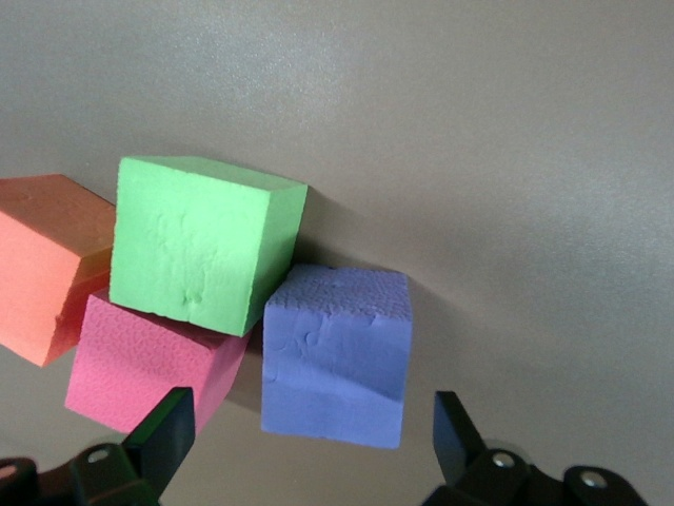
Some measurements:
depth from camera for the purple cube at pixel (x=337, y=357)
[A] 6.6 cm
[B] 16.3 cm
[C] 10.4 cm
B
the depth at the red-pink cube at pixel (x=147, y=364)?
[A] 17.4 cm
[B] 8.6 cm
A
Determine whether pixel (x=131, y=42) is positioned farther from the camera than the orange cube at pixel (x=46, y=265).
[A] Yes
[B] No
A
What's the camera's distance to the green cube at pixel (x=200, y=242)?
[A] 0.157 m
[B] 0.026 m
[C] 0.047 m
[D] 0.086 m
A
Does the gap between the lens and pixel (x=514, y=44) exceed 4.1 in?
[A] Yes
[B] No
A
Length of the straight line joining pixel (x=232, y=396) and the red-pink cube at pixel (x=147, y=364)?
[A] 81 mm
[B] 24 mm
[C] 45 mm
A
